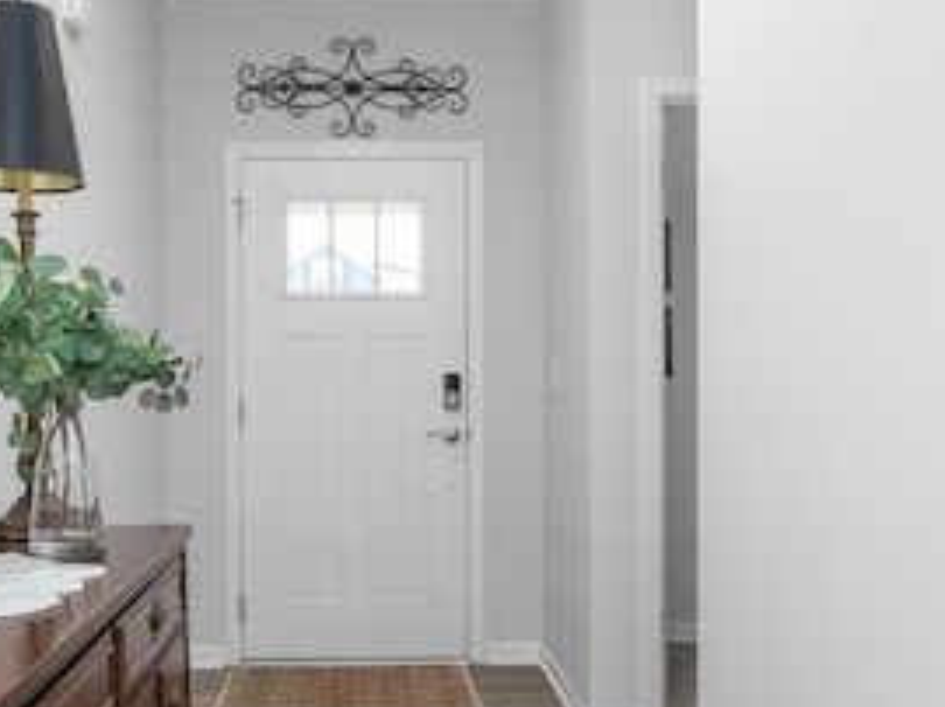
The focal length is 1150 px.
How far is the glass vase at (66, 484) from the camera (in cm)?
172.4
